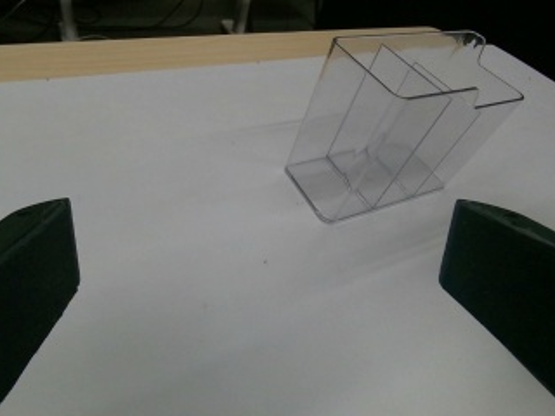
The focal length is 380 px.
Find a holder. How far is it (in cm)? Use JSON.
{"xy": [408, 106], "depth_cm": 18.8}
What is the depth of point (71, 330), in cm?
18.4
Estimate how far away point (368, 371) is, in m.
0.195
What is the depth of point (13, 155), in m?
0.250
